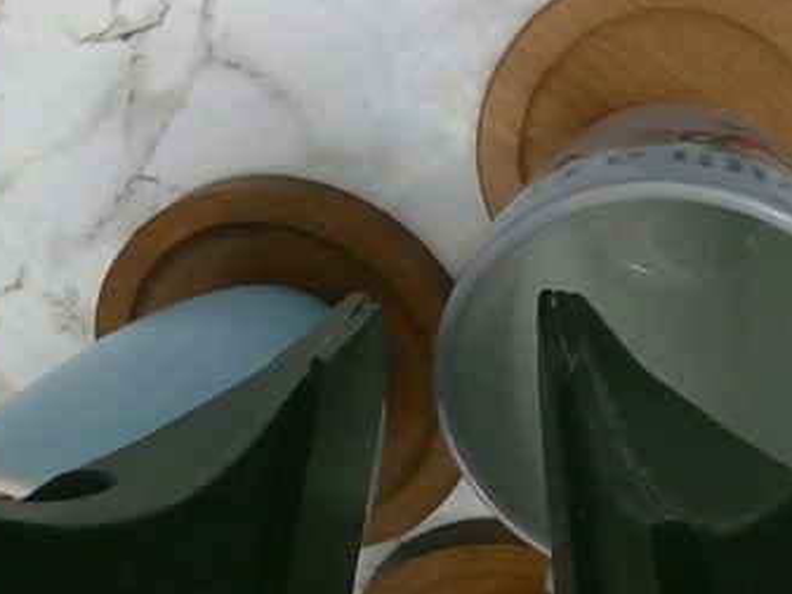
To place the grey-white cup at (731, 302) at the light blue cup at (144, 375), the robot would have to move it horizontally to the left in the image.
Since the light blue cup at (144, 375) won't move, the brown coaster at (672, 55) must go to the left in the image to meet it.
Considering only the image's vertical axis, the way the brown coaster at (672, 55) lies from the light blue cup at (144, 375) is up.
